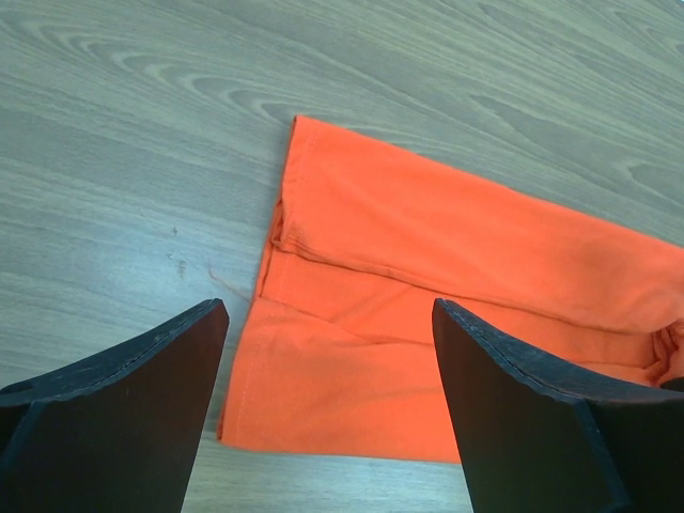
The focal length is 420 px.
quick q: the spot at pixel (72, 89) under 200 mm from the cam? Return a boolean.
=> false
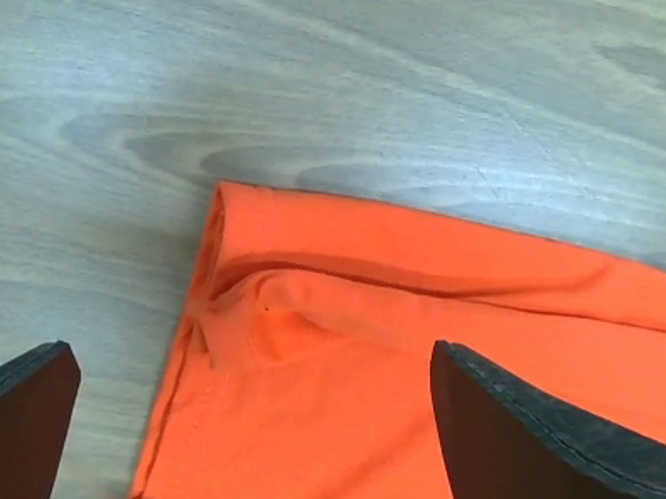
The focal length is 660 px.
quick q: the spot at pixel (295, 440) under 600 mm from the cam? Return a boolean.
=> true
